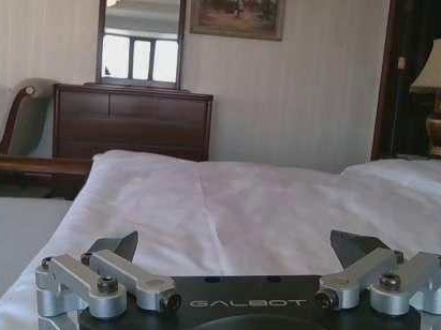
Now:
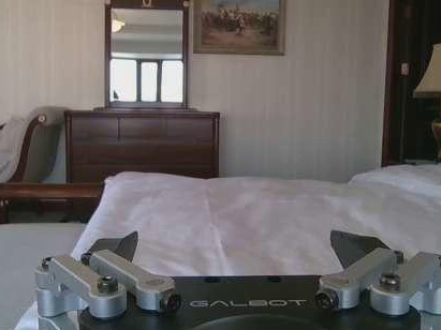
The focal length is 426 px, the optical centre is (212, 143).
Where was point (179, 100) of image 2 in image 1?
[172, 80]
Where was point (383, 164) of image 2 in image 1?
[373, 157]
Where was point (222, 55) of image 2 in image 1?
[219, 37]
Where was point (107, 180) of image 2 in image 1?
[96, 157]
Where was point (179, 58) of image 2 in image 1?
[174, 38]
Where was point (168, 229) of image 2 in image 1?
[160, 212]
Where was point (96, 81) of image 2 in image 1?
[87, 56]
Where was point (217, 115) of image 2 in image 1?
[210, 97]
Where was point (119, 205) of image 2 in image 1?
[108, 183]
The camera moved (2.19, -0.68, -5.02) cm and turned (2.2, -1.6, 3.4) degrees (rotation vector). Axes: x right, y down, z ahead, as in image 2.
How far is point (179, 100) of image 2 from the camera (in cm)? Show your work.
Match in image 1: (172, 80)
Lens distortion: small
Corrected for the turn = (172, 80) rotated by (-2.2, 1.6, -3.4) degrees = (181, 99)
Disparity in x = 181 - 179 = 2 px, too small to triangulate
Depth by eye ≈ 359.3 cm
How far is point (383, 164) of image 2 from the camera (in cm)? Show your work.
Match in image 1: (373, 157)
Lens distortion: small
Corrected for the turn = (373, 157) rotated by (-2.2, 1.6, -3.4) degrees = (388, 164)
Disparity in x = 388 - 383 = 5 px, too small to triangulate
Depth by eye ≈ 377.0 cm
